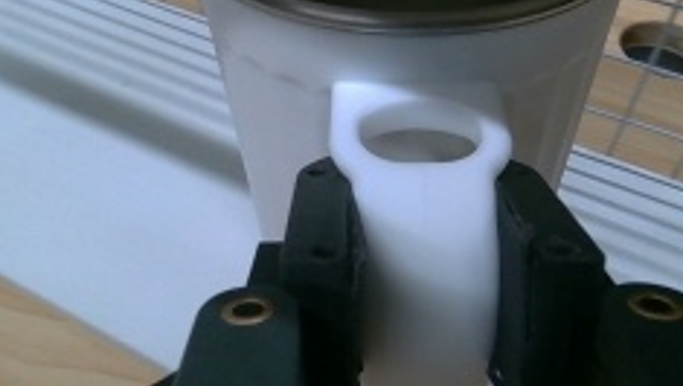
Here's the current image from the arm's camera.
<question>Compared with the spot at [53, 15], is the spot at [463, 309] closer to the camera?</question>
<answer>Yes.</answer>
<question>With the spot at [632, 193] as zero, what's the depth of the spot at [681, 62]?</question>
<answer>The spot at [681, 62] is more remote from the camera than the spot at [632, 193] by 8.1 cm.</answer>
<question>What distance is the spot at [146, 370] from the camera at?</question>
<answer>Relative to the camera, the spot at [146, 370] sits at a depth of 21.2 cm.</answer>
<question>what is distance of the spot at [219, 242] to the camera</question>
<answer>Judging by eye, the spot at [219, 242] is 22.6 cm from the camera.</answer>
